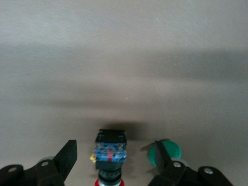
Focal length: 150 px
quick check: the green cap near (173, 149) left or right of the tool tip Right
The red-capped button near (111, 153): how do the jaws need to move on all three axes to get there? Left: 5 millimeters, down: 4 millimeters and forward: 2 millimeters
Along the approach axis only, how far from the fingertips to the green cap near (173, 149)? 13 millimeters
